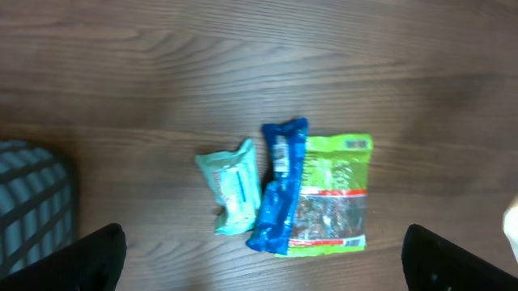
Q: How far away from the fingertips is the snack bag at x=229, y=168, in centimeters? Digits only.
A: 24.0
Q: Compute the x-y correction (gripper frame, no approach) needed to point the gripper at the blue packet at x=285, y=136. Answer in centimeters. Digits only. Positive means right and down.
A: 3.3, 6.6
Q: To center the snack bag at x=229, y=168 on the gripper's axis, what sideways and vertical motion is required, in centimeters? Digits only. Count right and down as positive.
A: -3.8, 9.9
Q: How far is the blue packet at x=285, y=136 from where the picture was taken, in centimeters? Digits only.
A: 34.0
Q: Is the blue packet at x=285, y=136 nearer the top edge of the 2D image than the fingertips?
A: yes
